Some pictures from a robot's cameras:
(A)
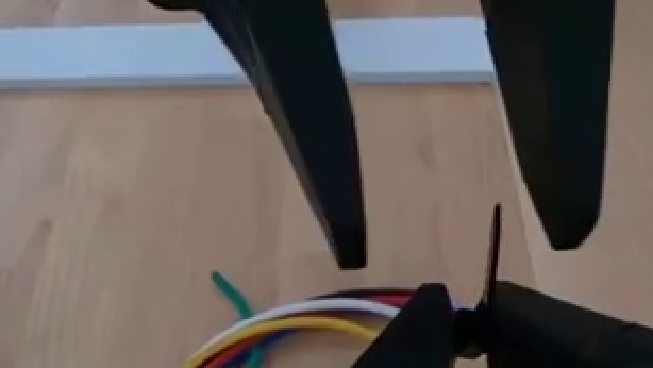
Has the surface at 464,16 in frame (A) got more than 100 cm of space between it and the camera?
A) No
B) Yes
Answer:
A
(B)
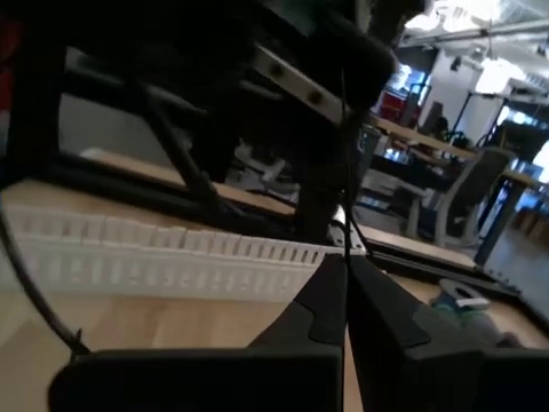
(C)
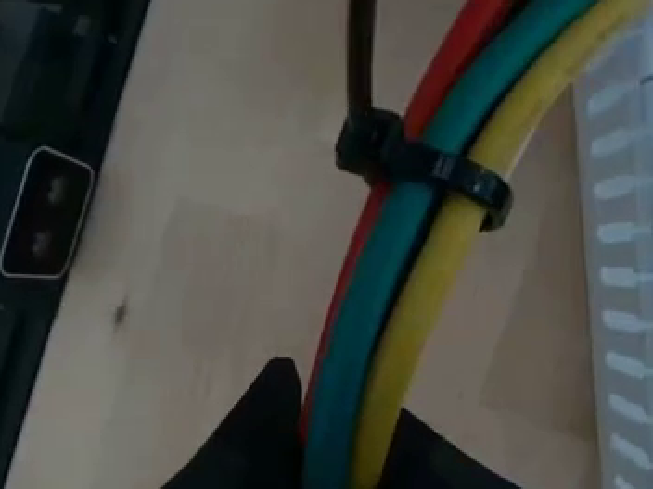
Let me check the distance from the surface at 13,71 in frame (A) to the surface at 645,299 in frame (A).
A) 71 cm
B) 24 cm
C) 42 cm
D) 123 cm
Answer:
C
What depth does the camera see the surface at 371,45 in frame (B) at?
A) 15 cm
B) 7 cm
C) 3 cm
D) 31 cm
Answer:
A
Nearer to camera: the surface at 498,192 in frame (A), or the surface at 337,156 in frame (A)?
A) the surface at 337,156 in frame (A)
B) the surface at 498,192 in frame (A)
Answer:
A
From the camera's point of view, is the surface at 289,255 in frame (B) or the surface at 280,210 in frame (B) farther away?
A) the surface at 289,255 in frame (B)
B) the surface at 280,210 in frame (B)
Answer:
B
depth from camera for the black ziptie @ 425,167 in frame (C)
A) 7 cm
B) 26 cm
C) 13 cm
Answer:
A
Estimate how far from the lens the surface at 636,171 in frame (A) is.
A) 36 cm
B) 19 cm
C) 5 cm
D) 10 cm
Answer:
A
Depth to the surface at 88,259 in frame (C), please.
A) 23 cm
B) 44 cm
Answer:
A
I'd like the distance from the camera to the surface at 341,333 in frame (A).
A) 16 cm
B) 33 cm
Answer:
B
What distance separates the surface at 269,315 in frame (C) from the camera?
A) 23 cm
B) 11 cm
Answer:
A
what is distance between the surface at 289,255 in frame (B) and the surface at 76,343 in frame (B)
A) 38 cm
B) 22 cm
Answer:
B
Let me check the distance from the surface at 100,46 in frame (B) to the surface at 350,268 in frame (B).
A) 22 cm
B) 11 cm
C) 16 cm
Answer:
B
